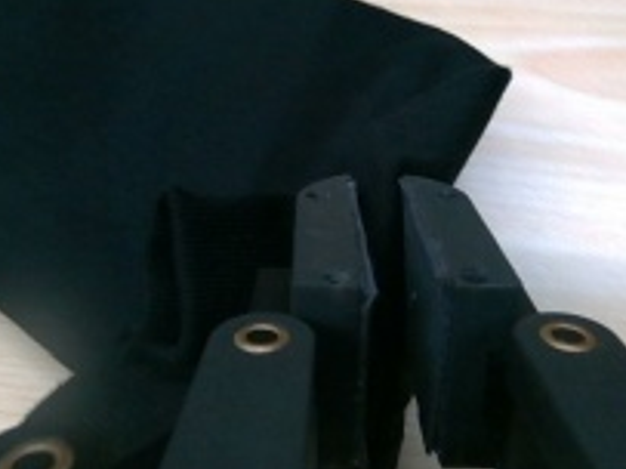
From this vantage point, how far off is pixel (50, 325)? Use a full sentence.
Answer: From the lens, pixel (50, 325) is about 16.2 cm away.
From this vantage point, how far off is pixel (313, 57)? Use a full sentence.
Answer: From the lens, pixel (313, 57) is about 18.5 cm away.
From this vantage point, how far off is pixel (445, 433)? Use a full sentence.
Answer: From the lens, pixel (445, 433) is about 8.1 cm away.
From this vantage point, how far off is pixel (195, 103)? Use a full sentence.
Answer: From the lens, pixel (195, 103) is about 18.5 cm away.
From this vantage point, how far off is pixel (334, 158)? Use a full sentence.
Answer: From the lens, pixel (334, 158) is about 17.0 cm away.
From this vantage point, how far off is pixel (254, 91)? Use a full sentence.
Answer: From the lens, pixel (254, 91) is about 18.5 cm away.
Looking at this photo, what's the depth of pixel (180, 16)? Use a full sentence.
Answer: Pixel (180, 16) appears at a camera distance of 19.8 cm.
